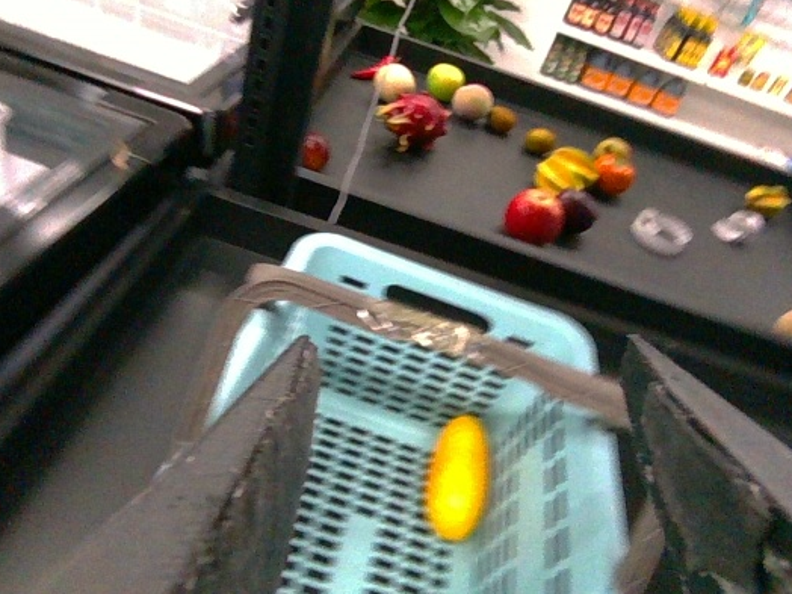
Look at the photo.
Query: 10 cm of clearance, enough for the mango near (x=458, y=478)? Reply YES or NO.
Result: YES
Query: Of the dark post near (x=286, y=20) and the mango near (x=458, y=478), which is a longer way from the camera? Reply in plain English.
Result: Seen from the camera, of the dark post near (x=286, y=20) and the mango near (x=458, y=478) the further one is the dark post.
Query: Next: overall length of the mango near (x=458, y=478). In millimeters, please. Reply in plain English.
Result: In the real world, the longest dimension of the mango near (x=458, y=478) is about 119 mm.
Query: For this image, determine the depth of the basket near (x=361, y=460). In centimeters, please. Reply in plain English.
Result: The basket near (x=361, y=460) is at a depth of 61.5 cm.
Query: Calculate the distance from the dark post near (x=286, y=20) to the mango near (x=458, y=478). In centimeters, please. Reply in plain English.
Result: The real-world distance between the dark post near (x=286, y=20) and the mango near (x=458, y=478) is approximately 51.7 cm.
